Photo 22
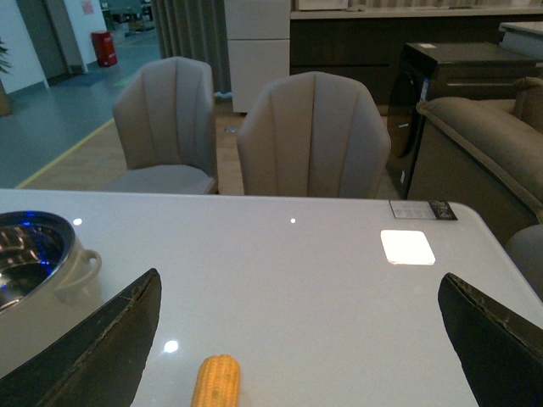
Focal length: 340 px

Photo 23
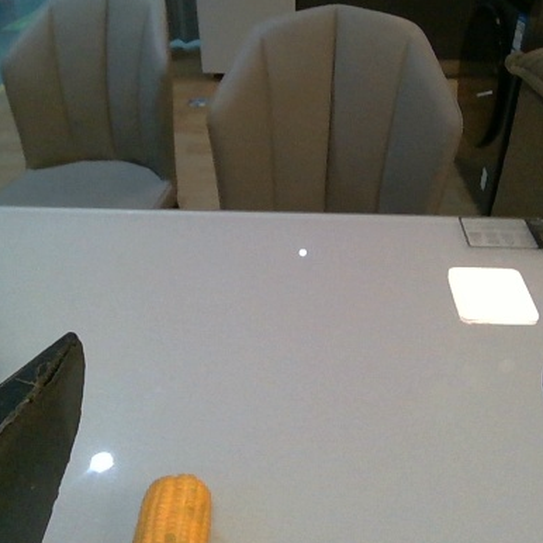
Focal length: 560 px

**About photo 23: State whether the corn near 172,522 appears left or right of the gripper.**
Left

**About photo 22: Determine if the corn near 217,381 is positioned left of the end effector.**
Yes

